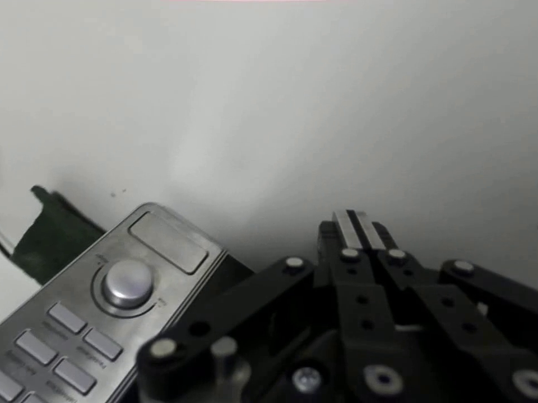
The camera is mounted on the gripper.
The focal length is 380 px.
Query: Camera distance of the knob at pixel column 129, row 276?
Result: Roughly 25.3 cm.
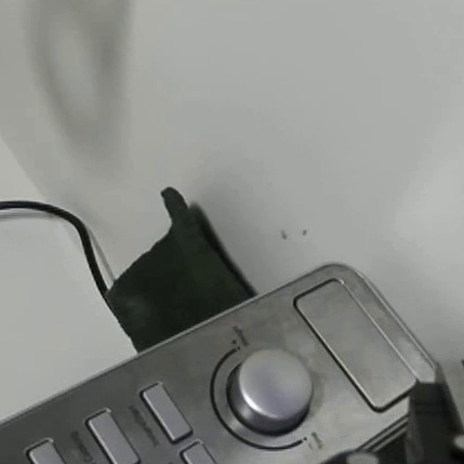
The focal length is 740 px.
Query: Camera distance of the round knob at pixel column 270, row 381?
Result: Roughly 27.6 cm.
